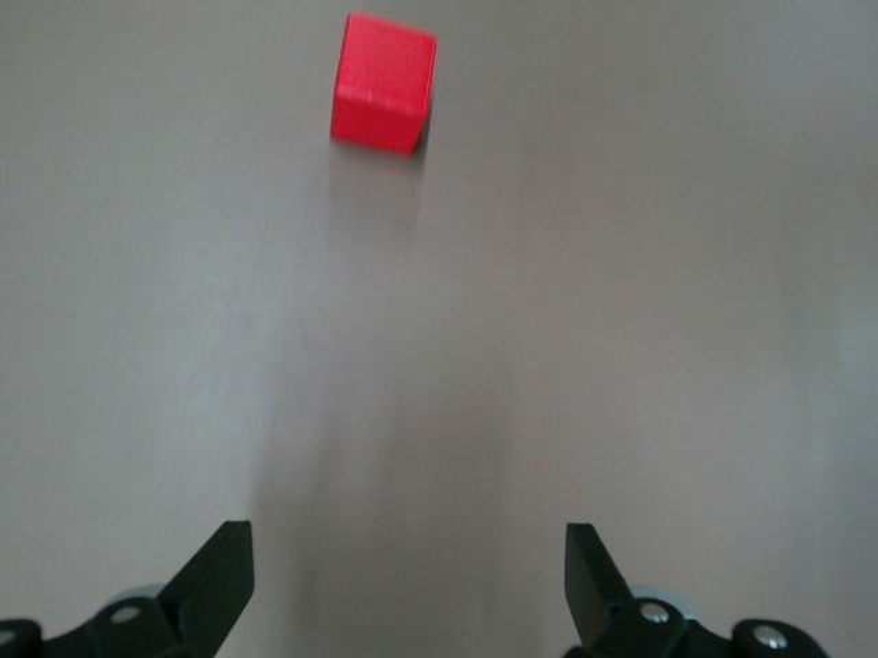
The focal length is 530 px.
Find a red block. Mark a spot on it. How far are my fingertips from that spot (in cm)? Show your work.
Where the fingertips would meet: at (409, 535), depth: about 16.4 cm
Red block: at (386, 65), depth: about 26.8 cm
Ahead = object depth - fingertip depth = 26.8 - 16.4 = 10.4 cm
Right of the fingertips: about -1.9 cm
Down from the fingertips: about -19.9 cm
Total distance = sqrt(ahead^2 + right^2 + down^2) = sqrt(10.4^2 + (-1.9)^2 + (-19.9)^2) = 22.5 cm
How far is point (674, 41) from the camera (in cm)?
38.3
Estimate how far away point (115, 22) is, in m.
0.287
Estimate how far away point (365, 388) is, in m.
0.299
